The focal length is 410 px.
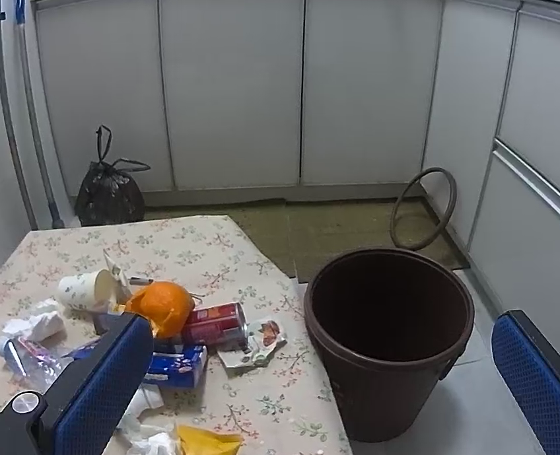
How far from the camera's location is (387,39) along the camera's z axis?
3.318ft

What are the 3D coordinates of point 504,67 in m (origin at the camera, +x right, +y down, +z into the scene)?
(0.470, -0.336, 0.716)

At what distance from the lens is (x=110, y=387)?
9.0cm

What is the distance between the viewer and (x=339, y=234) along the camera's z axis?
118.3cm

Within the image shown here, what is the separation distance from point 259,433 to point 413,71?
3.343 feet

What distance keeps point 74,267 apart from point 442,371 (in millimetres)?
630

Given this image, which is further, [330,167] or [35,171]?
[330,167]

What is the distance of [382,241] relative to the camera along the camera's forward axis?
1.15 m

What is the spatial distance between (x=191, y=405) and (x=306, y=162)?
2.896 ft

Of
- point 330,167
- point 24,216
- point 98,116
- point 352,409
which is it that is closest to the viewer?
point 352,409

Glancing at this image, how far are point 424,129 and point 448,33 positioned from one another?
1.046 ft

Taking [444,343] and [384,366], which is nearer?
[384,366]

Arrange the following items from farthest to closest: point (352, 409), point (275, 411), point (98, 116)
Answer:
point (98, 116) > point (352, 409) > point (275, 411)

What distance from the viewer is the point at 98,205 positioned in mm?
1033

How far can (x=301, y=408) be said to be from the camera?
46.0cm

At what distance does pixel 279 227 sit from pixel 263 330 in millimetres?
674

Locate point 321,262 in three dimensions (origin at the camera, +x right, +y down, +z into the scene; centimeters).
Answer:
(10.9, 9.4, 108.3)

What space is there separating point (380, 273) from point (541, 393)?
621 millimetres

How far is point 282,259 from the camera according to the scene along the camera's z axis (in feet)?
3.59

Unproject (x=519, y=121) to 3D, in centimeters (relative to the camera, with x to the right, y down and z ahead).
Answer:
(47.4, -20.8, 69.1)

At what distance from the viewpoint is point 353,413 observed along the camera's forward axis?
0.59m

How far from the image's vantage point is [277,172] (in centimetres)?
123.2
